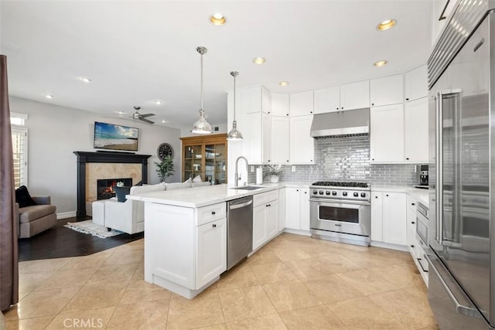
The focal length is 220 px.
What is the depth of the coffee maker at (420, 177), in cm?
340.9
